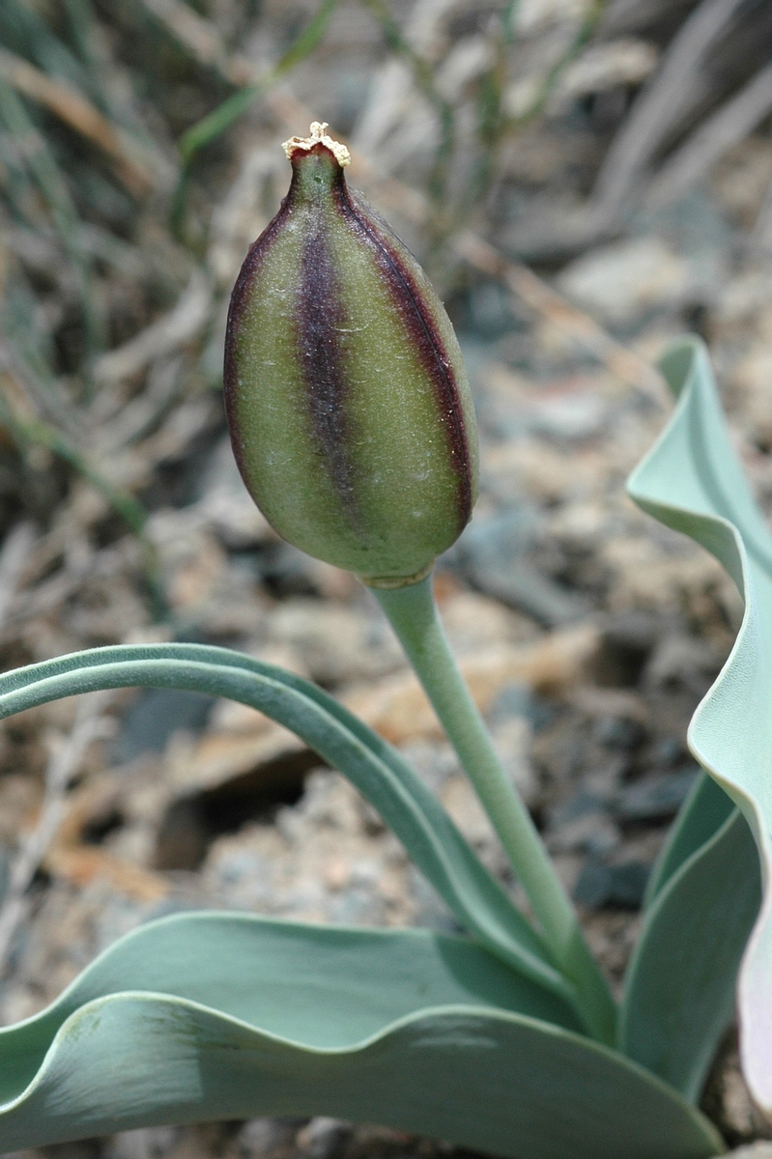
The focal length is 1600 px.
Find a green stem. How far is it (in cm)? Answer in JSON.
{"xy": [497, 793], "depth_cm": 13.4}
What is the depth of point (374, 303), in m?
0.111
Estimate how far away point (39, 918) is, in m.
0.200
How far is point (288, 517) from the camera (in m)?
0.117
